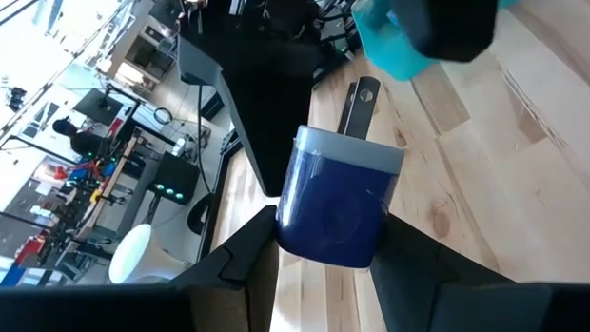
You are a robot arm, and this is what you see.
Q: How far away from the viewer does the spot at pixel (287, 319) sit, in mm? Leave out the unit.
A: 389
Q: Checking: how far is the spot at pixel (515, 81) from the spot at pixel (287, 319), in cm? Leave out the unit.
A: 37.4
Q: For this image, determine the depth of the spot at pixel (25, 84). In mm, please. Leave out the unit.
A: 3495
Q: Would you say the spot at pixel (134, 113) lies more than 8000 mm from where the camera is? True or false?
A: false
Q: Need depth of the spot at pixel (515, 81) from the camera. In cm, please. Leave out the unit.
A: 30.6
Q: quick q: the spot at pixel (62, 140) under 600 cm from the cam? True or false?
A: true
